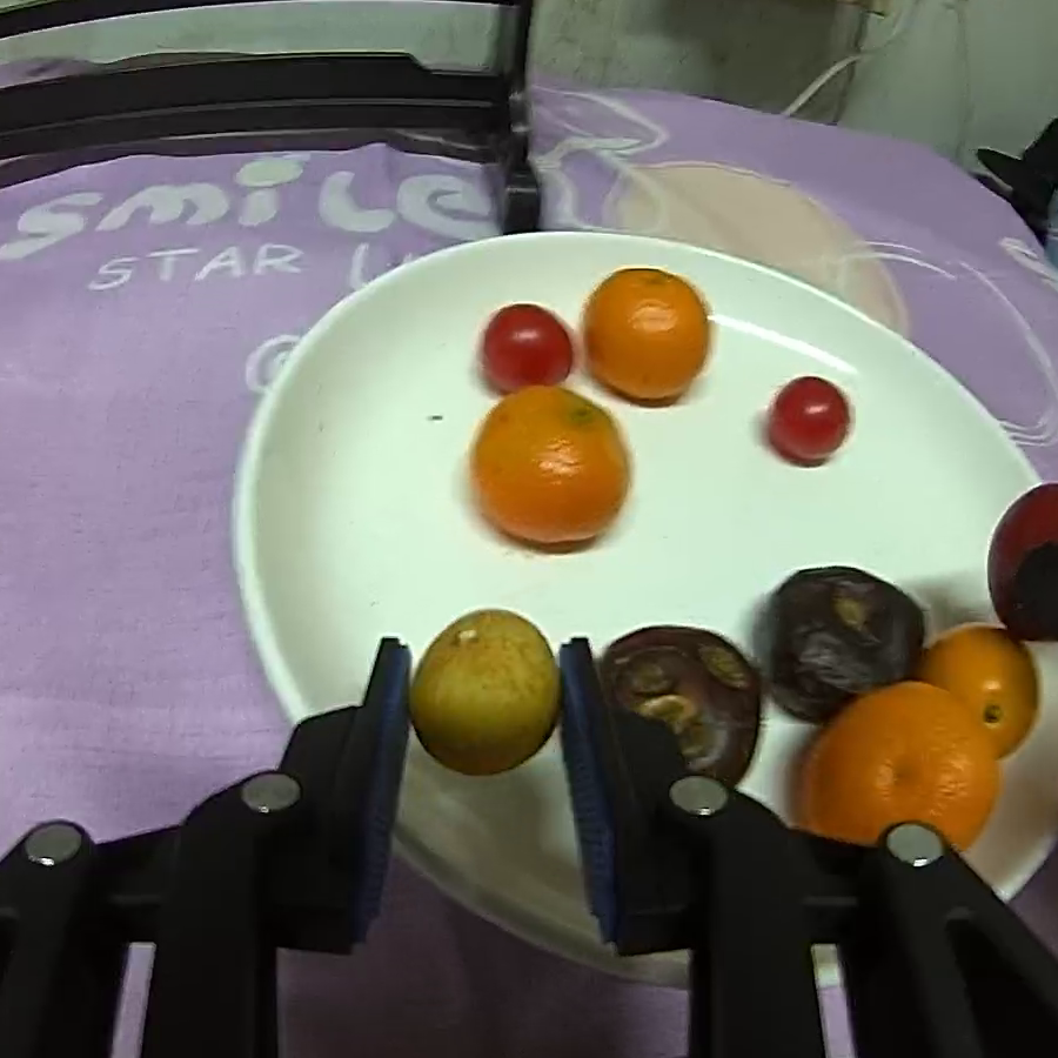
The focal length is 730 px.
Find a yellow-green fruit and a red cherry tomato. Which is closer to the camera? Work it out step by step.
Yellow-green fruit: at (482, 701), depth ≈ 10.4 cm
Red cherry tomato: at (528, 345), depth ≈ 22.1 cm
Compare the depths: 10.4 < 22.1
Closer: yellow-green fruit
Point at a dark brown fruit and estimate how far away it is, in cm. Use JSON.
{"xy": [671, 674], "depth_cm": 14.5}
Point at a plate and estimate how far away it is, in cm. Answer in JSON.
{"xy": [359, 536], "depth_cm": 18.7}
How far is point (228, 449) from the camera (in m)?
0.211
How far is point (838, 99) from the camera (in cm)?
93.8
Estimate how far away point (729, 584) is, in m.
0.197
